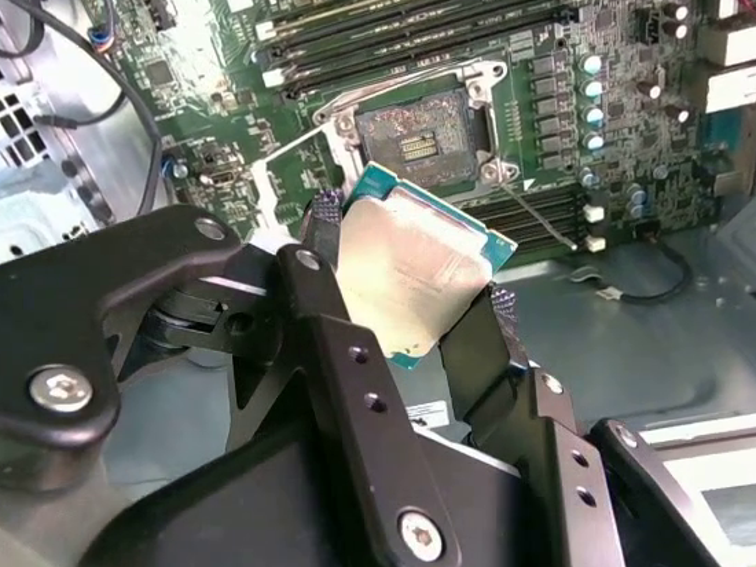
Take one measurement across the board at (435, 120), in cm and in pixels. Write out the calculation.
Physical size ≈ 30.4 cm
Opposite edges: (158, 120), (740, 120)
Apparent size = 740 - 158 = 582 px
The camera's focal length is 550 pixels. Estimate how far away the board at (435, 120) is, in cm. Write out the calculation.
Distance from the camera = focal length × physical size / apparent size = 550 × 30.4 / 582 = 28.7 cm
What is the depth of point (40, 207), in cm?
23.7
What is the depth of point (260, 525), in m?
0.061
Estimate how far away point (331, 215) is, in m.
0.134
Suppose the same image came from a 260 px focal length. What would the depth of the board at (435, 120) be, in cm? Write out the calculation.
Distance from the camera = focal length × physical size / apparent size = 260 × 30.4 / 582 = 13.6 cm
